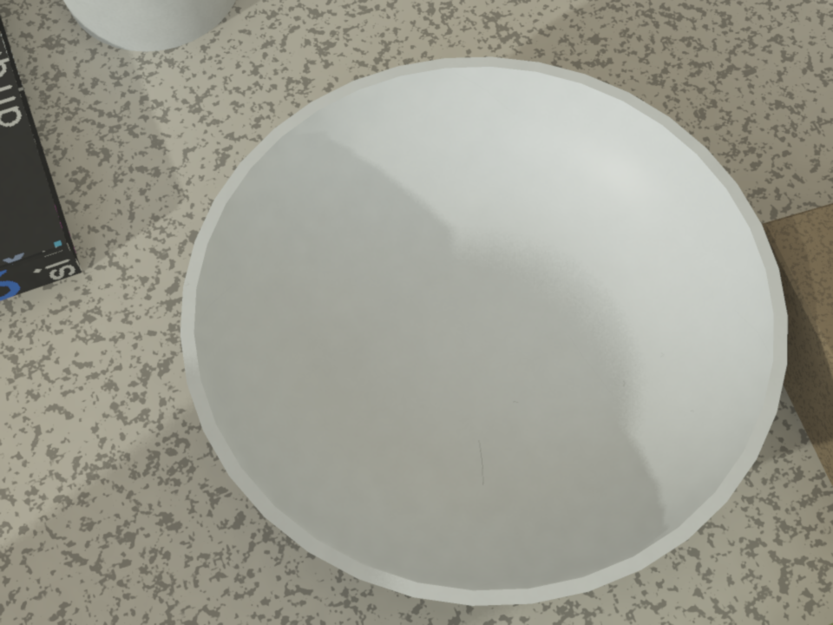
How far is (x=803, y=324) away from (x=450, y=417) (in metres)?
0.084

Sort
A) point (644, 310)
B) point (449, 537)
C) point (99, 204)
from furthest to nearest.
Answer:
point (99, 204) > point (644, 310) > point (449, 537)

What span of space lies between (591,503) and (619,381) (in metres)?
0.034

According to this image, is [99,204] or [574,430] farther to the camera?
[99,204]

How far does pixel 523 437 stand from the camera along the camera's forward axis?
0.930ft

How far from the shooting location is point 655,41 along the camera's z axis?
1.111 feet

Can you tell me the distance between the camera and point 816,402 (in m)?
0.277

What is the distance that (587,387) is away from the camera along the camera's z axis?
0.948 ft

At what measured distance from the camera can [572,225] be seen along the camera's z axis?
0.999ft

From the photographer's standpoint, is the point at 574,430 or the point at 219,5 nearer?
the point at 574,430

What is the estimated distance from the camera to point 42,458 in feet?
0.938

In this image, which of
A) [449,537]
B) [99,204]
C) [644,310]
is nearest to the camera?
[449,537]

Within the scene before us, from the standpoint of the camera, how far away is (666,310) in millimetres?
291

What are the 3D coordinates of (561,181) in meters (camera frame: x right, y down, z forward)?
(0.037, -0.033, 0.304)

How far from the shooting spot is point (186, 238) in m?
0.312

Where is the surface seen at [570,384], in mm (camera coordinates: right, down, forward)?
(37, 17, 289)

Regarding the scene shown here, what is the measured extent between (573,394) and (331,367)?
0.195 feet

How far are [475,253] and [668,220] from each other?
1.93 inches

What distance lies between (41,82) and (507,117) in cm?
13.3

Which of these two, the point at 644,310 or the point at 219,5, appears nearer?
the point at 644,310

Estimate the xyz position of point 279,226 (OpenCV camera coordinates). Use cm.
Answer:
(-3.4, -2.1, 29.2)

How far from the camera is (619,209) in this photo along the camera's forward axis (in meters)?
0.300
